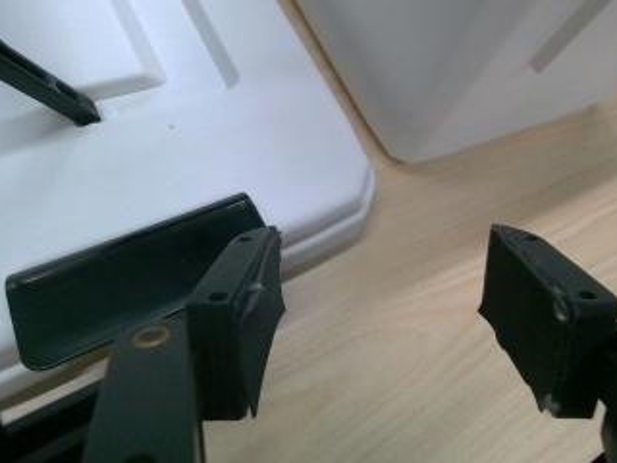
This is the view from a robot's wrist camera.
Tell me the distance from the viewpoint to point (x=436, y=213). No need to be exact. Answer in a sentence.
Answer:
Point (x=436, y=213) sits about 19 centimetres away.
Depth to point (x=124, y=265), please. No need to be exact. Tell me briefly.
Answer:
Approximately 12 centimetres.
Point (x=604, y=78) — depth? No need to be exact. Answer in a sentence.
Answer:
The camera is 19 centimetres from point (x=604, y=78).
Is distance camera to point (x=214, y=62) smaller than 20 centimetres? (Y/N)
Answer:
Y.
